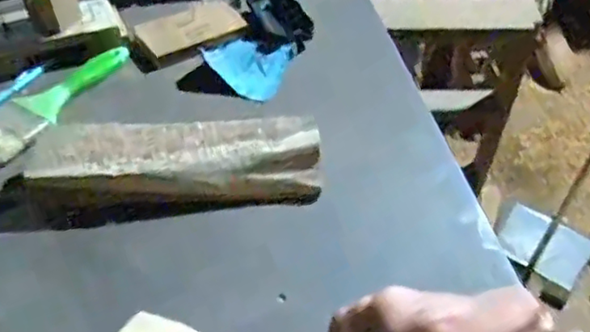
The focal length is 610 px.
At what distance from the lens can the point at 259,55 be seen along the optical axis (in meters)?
0.671

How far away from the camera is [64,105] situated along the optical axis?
1.993 feet

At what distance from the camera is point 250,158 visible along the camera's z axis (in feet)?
1.693

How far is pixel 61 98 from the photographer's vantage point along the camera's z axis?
0.612 metres

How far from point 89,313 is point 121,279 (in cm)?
3.5

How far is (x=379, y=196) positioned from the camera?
53.0cm

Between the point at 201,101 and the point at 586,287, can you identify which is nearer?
the point at 201,101

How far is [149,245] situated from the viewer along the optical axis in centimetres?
49.3

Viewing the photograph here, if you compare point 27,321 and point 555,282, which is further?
point 555,282

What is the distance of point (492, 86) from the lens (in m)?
1.466

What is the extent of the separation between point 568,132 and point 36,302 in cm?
164.0

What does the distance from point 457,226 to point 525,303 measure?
27.5 centimetres

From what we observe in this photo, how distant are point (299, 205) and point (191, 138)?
110 millimetres

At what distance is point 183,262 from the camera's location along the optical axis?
483 millimetres

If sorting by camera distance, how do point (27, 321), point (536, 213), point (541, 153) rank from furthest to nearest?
1. point (541, 153)
2. point (536, 213)
3. point (27, 321)

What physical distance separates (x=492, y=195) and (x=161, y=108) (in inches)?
43.07

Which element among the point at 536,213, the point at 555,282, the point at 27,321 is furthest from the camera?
the point at 536,213

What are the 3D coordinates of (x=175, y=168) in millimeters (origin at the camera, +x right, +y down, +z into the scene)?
(-99, 2, 506)

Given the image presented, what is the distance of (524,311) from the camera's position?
233 mm

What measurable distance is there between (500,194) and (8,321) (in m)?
1.293

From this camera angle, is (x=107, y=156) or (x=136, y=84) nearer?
(x=107, y=156)

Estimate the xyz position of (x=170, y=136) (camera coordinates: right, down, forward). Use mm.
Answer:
(-108, -25, 528)

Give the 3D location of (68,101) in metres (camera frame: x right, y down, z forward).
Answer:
(-0.230, -0.066, 0.617)
